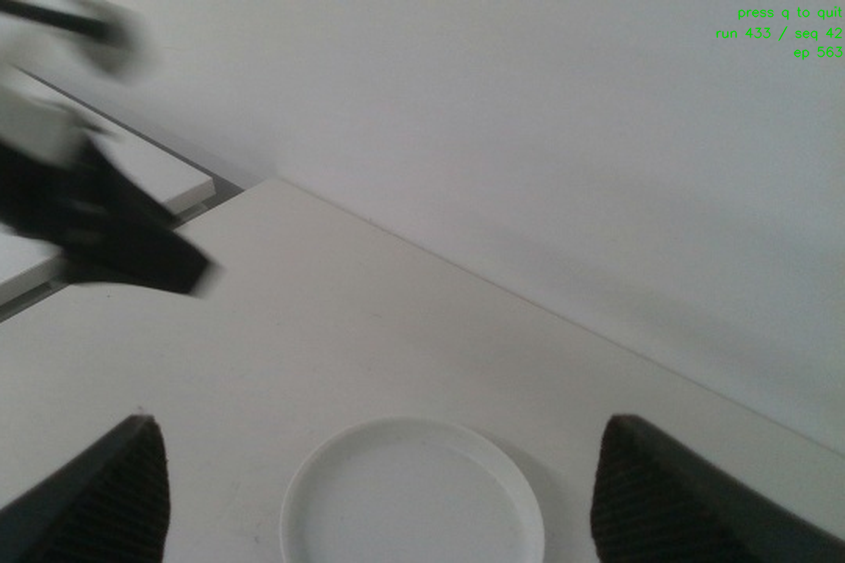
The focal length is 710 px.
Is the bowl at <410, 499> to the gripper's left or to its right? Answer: right
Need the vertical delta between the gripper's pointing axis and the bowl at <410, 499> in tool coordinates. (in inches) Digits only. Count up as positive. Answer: -10.7
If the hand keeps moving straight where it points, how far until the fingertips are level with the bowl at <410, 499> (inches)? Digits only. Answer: 13.7
